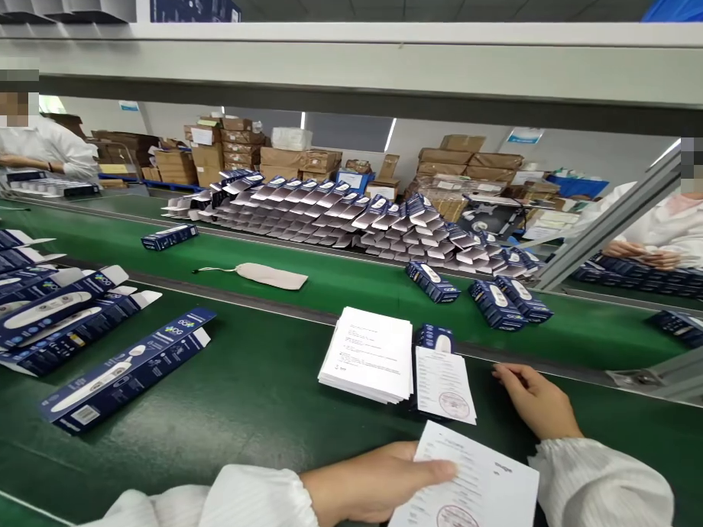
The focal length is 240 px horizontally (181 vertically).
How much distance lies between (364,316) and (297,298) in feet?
0.675

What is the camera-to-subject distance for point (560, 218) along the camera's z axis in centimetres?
381.2

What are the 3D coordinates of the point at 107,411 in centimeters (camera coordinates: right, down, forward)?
(-29.5, 24.0, 24.3)

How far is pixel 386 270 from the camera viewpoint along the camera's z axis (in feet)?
2.348

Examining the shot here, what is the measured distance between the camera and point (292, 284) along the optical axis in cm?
55.1

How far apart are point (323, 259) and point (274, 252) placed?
158 millimetres

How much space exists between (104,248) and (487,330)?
3.311 ft

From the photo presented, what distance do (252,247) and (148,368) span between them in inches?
20.55

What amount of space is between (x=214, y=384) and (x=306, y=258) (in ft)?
1.560

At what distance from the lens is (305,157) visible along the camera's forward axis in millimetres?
2992

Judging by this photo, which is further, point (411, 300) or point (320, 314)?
point (411, 300)

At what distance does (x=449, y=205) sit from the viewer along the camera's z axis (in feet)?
11.282

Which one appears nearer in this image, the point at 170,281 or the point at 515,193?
the point at 170,281

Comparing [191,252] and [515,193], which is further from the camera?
[515,193]

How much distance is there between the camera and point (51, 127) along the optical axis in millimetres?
1110

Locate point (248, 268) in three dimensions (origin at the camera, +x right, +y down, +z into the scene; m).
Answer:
(-0.254, 0.016, 0.560)

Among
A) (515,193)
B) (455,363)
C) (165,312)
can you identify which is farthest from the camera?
(515,193)

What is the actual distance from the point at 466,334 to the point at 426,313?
0.090m

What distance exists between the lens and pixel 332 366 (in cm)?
28.9

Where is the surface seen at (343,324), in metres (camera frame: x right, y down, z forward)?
(-0.014, 0.122, 0.361)

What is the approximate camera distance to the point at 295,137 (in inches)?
117.59

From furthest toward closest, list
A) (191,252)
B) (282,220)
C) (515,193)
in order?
(515,193)
(282,220)
(191,252)

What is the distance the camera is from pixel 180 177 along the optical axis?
12.205ft
